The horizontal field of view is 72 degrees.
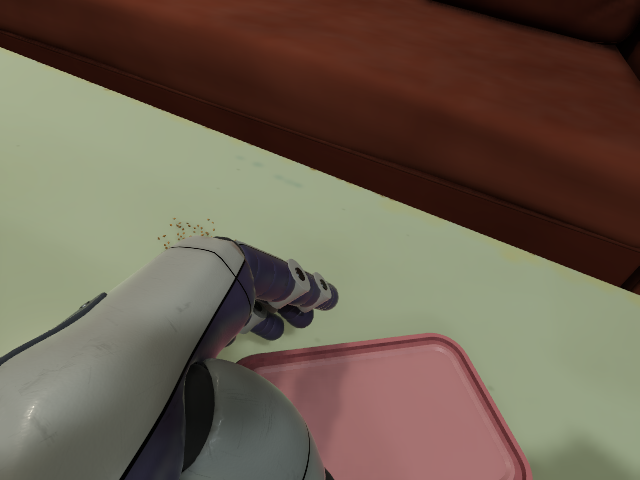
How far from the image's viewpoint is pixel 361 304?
0.311m

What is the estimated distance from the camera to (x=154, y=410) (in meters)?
0.078

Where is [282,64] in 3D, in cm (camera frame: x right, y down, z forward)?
(-5.3, -24.9, 62.3)

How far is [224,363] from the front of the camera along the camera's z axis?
10.1 cm

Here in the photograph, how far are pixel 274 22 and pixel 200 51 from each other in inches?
5.07

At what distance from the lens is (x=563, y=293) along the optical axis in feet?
1.176

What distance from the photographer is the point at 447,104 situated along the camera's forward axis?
1.903ft

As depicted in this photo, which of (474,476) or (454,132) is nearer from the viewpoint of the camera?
(474,476)

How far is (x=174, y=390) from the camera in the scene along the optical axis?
0.279 ft

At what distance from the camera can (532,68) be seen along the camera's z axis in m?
0.754

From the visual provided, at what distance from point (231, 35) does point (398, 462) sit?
61.6 cm

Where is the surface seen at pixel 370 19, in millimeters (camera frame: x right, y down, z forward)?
(94, -412, 820)

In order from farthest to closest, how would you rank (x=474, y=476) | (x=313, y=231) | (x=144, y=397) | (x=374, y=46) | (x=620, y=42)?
(x=620, y=42) > (x=374, y=46) > (x=313, y=231) > (x=474, y=476) > (x=144, y=397)

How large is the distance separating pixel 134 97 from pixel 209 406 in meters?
0.772

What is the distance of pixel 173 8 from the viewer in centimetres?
65.7

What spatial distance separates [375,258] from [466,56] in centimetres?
55.0

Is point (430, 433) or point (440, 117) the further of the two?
point (440, 117)

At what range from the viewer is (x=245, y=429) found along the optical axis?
9.3cm

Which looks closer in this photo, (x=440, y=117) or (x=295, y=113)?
(x=440, y=117)

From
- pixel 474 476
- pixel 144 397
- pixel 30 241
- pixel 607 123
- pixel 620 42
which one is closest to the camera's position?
pixel 144 397

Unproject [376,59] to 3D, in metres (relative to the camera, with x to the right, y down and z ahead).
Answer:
(0.083, -0.264, 0.643)

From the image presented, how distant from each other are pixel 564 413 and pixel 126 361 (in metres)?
0.281

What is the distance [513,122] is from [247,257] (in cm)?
52.4
